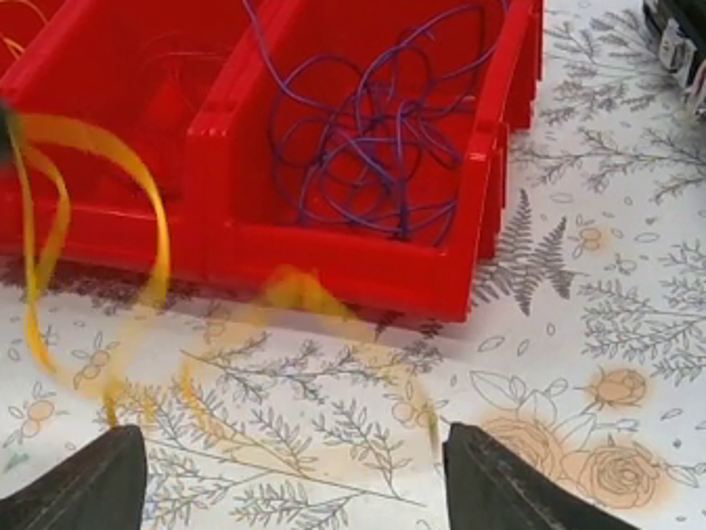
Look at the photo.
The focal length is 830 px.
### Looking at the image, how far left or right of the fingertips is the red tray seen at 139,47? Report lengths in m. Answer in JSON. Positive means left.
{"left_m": 0.094}

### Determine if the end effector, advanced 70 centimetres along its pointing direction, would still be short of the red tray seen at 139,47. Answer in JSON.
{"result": false}

